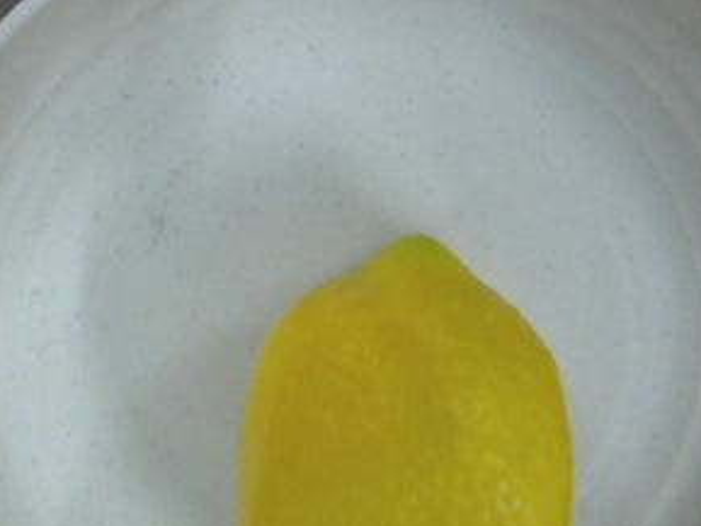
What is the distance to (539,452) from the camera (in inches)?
7.45

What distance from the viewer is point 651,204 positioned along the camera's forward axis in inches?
9.32

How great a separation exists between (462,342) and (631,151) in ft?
0.223

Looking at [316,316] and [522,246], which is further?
[522,246]

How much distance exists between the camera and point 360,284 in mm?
207

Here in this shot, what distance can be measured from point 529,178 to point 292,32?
0.057 meters

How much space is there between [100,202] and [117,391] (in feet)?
0.133

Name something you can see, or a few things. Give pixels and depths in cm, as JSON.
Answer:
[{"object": "lemon", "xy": [403, 486], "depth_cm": 18.7}]

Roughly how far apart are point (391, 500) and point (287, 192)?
0.071 metres

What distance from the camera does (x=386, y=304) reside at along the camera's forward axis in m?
0.196

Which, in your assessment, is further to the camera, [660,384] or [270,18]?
[660,384]

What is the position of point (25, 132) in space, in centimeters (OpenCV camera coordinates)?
(-6.3, -2.5, 21.4)

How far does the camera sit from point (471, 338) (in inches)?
7.55

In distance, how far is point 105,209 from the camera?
0.227 metres

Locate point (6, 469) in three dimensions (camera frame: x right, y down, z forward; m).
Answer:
(-0.071, 0.043, 0.233)

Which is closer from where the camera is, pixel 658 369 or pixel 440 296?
pixel 440 296

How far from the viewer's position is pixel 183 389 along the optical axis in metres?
0.239

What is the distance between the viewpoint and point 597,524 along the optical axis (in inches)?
10.01
